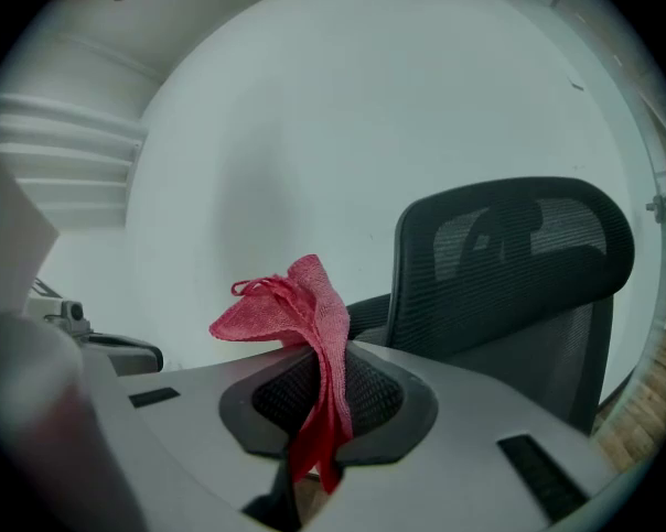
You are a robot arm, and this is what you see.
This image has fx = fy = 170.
Please give distance of the spot at pixel [341, 291] from the crumpled red cloth seen at [302, 310].
a. 15.3 inches
b. 7.9 inches
c. 4.1 inches
b.
How far do you reckon the spot at pixel [290, 299] is from the spot at pixel [270, 185]?
a. 2.9 inches
b. 11.9 inches
c. 1.4 inches
d. 5.8 inches
b.
At what distance from the camera does the spot at pixel [347, 259] appear?
a. 6.3 inches
b. 2.0 inches
c. 11.3 inches
d. 3.6 inches
c.
Give an estimate of the distance between the spot at pixel [347, 259] and the spot at pixel [368, 286].
a. 5.1 inches
b. 0.5 inches
c. 1.1 inches
d. 2.4 inches
d.
